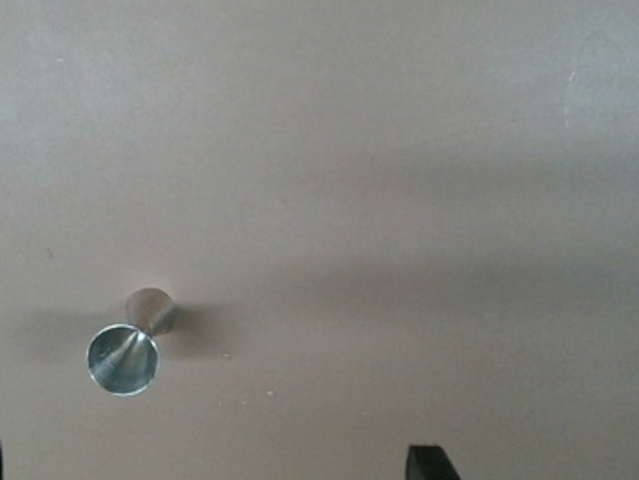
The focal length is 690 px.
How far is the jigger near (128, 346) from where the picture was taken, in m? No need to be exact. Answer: 0.48
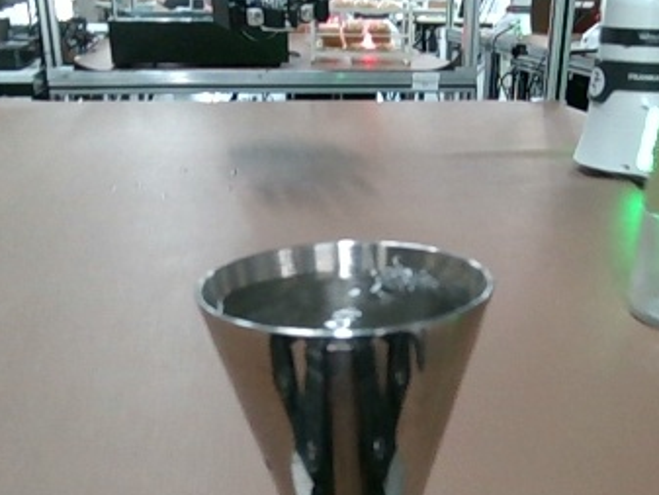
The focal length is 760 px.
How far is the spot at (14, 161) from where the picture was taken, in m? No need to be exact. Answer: 1.06
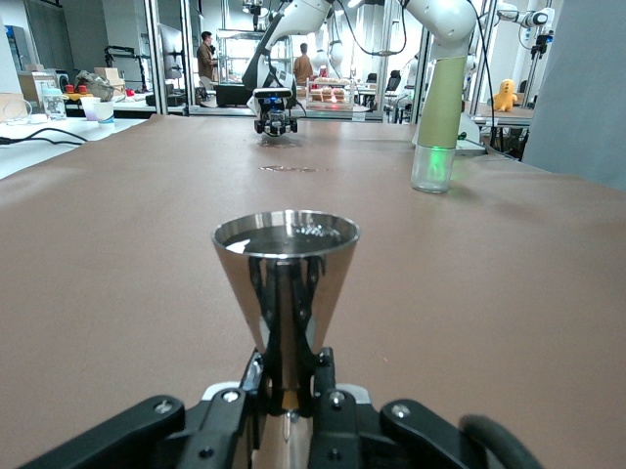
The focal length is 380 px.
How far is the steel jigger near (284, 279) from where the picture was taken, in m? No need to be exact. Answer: 0.10
